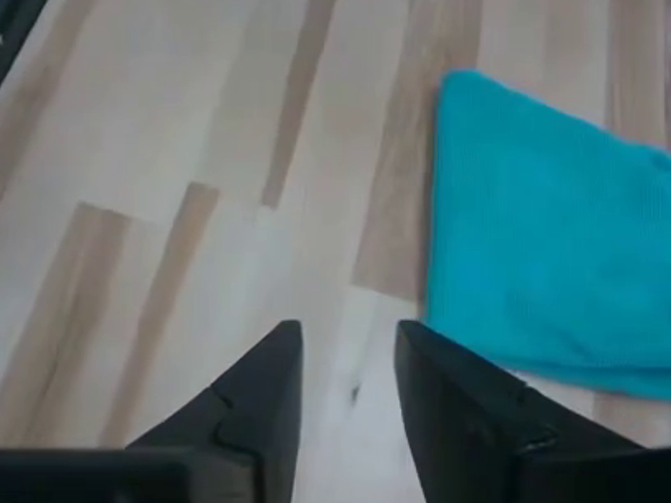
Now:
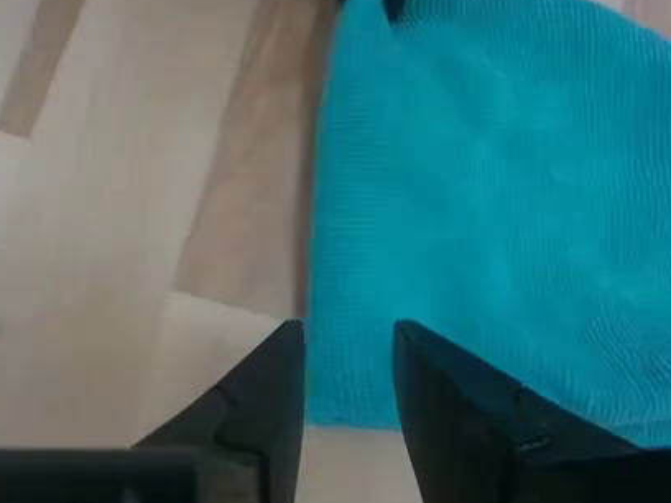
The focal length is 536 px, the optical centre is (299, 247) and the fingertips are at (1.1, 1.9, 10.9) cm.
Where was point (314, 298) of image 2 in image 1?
[431, 290]
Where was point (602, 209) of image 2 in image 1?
[597, 242]
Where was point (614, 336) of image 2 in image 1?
[608, 315]
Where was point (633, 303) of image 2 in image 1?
[620, 297]
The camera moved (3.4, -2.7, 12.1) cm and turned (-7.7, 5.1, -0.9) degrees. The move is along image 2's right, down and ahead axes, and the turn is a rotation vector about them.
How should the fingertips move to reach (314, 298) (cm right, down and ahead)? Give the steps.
In image 1: (431, 290)
Lens distortion: small
Without the rotation = (431, 290) rotated by (7.7, -5.1, 0.9) degrees = (381, 219)
Parallax in y = 219 − 298 = -79 px
Pixels from centre = 219 − 247 = -28 px
Depth = (focal length × move down − pixels from centre × move ahead) ÷ parallax = (536 × (-2.7) − (-28) × 12.1) ÷ (-79) = (-1447.2 − (-338.8)) ÷ (-79) = -1108.4 ÷ (-79) = 14.0 cm
Right of the camera = (x − centre x) × depth ÷ focal length = (314 − 299) × 14.0 ÷ 536 = 0.4 cm
Down from the camera = (y − centre y) × depth ÷ focal length = (298 − 247) × 14.0 ÷ 536 = 1.3 cm
From the fingertips = (right, down, depth) − fingertips = (0.4, 1.3, 14.0) − (1.1, 1.9, 10.9) = (-0.7, -0.6, 3.1) cm
Between the fingers? no
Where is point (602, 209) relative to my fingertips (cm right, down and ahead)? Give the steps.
In image 1: (597, 242)
Lens distortion: small
Without the rotation = (597, 242) rotated by (7.7, -5.1, 0.9) degrees = (540, 175)
Parallax in x = 540 − 602 = -62 px
Pixels from centre = 540 − 299 = 241 px
Depth = (focal length × move right − pixels from centre × move ahead) ÷ parallax = (536 × 3.4 − 241 × 12.1) ÷ (-62) = (1822.4 − 2916.1) ÷ (-62) = -1093.7 ÷ (-62) = 17.6 cm
Right of the camera = (x − centre x) × depth ÷ focal length = (602 − 299) × 17.6 ÷ 536 = 9.9 cm
Down from the camera = (y − centre y) × depth ÷ focal length = (209 − 247) × 17.6 ÷ 536 = -1.2 cm
From the fingertips = (right, down, depth) − fingertips = (9.9, -1.2, 17.6) − (1.1, 1.9, 10.9) = (8.8, -3.1, 6.7) cm
Between the fingers? no
